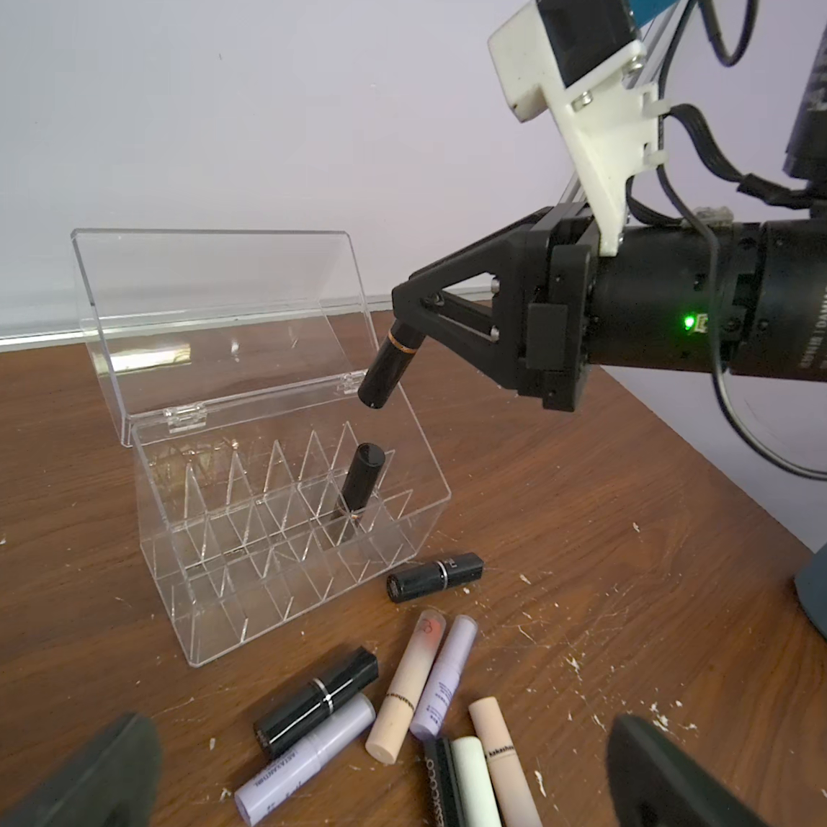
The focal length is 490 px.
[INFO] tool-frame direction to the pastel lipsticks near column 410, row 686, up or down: Down.
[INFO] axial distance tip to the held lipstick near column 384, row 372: 21 cm.
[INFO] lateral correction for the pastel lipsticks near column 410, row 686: Right 2 cm.
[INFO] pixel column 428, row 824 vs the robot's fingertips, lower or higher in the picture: Lower.
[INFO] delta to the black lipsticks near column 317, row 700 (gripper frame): Left 3 cm, down 15 cm, forward 12 cm.
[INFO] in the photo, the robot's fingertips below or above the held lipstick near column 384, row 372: Below.
